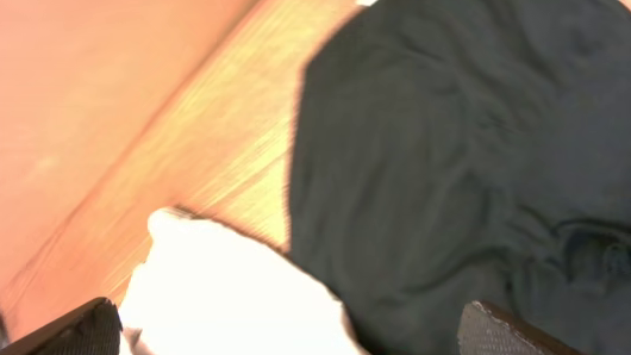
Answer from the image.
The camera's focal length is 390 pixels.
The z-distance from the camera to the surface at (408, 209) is 350 millimetres.
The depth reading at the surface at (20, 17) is 310 millimetres.
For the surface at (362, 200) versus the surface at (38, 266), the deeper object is the surface at (38, 266).
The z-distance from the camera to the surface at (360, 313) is 369 millimetres.
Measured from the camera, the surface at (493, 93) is 314 millimetres away.
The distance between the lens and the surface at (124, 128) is 519 millimetres.
